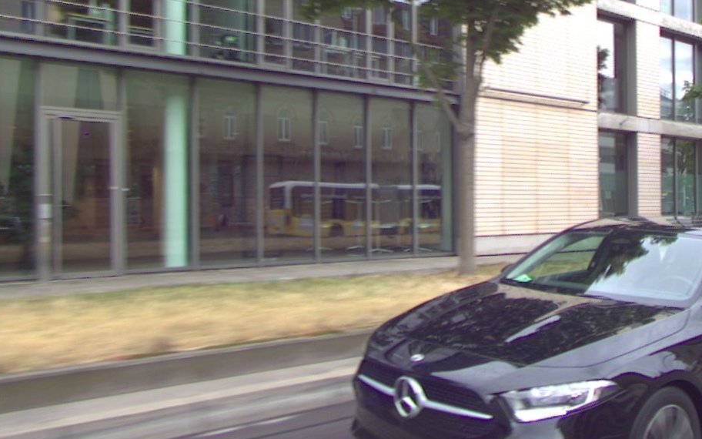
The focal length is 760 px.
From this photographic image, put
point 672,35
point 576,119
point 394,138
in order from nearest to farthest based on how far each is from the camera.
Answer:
1. point 576,119
2. point 394,138
3. point 672,35

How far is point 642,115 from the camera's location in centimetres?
2484

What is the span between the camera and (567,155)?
73.8 feet

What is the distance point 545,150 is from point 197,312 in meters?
16.3

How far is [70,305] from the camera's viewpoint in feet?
27.9

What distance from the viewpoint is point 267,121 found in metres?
20.3

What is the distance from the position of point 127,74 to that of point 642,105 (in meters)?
17.1

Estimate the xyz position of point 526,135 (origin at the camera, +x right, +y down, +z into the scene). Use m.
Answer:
(5.03, -2.29, 21.37)

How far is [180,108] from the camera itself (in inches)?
637

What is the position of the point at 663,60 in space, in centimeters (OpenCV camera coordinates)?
(1080, -530, 2560)

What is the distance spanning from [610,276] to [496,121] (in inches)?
602

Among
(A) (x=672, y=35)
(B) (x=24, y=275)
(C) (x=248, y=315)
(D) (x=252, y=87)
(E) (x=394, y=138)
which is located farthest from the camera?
(A) (x=672, y=35)

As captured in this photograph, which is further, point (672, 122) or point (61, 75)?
point (672, 122)

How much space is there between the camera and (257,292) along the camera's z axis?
9.76 meters

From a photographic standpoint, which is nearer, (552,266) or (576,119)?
(552,266)

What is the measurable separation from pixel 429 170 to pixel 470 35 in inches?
378

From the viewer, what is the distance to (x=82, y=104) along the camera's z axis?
1693 cm

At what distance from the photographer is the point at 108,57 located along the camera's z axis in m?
14.6

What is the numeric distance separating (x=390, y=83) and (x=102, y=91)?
261 inches

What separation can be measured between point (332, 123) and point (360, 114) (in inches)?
45.3

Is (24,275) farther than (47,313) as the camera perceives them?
Yes

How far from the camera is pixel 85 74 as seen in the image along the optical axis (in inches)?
586

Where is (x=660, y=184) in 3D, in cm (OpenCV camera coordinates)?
(1067, -115, 2558)
